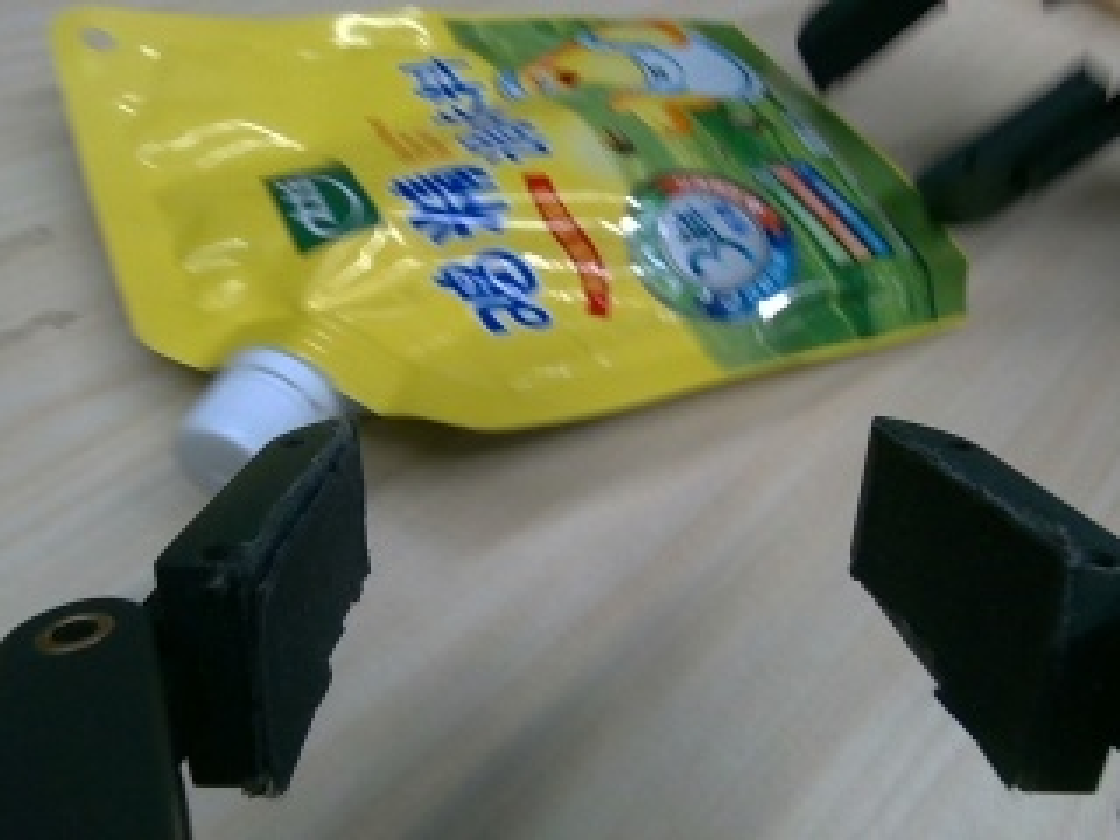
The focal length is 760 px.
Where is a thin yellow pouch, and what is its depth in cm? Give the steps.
Pixel: (537, 218)
Endpoints: (104, 226), (947, 236)
Span in the image = sqrt((947 - 104)^2 + (236 - 226)^2) = 843 px
Real span: about 20.7 cm
Distance from the camera = focal length * real span / span in the image = 760 * 20.7 / 843 = 18.7 cm
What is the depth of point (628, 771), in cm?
13.1
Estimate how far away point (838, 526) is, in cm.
16.6
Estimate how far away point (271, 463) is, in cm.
8.4
